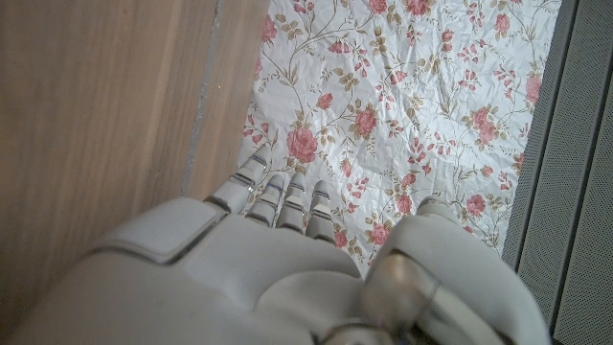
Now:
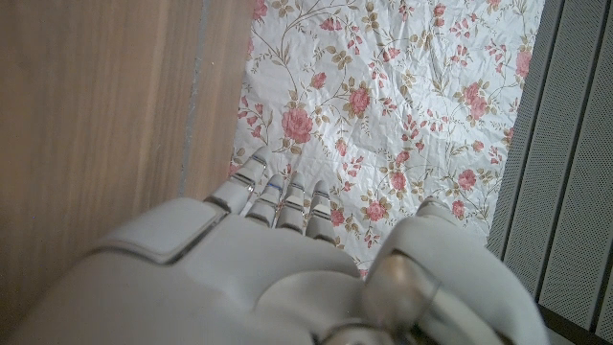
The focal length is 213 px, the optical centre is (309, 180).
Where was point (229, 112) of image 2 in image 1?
[234, 131]
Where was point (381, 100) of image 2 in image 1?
[388, 122]
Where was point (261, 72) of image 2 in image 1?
[268, 92]
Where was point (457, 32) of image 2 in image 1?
[465, 57]
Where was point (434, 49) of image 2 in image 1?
[442, 73]
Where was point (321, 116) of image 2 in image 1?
[326, 136]
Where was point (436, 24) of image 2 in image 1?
[444, 49]
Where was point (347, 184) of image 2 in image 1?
[351, 206]
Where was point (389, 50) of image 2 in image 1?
[396, 73]
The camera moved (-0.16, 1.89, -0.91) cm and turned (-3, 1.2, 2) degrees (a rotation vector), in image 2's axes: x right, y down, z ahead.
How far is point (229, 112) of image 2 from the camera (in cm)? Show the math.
Match in image 1: (234, 131)
Lens distortion: small
Corrected for the turn = (234, 131) rotated by (3, -1.2, -2) degrees = (226, 121)
Parallax in y = 121 − 112 = 9 px, too small to triangulate
Estimated depth ≈ 43.0 cm
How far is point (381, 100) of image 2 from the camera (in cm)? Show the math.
Match in image 1: (388, 122)
Lens distortion: small
Corrected for the turn = (388, 122) rotated by (3, -1.2, -2) degrees = (382, 108)
Parallax in y = 108 − 100 = 8 px, too small to triangulate
Estimated depth ≈ 57.6 cm
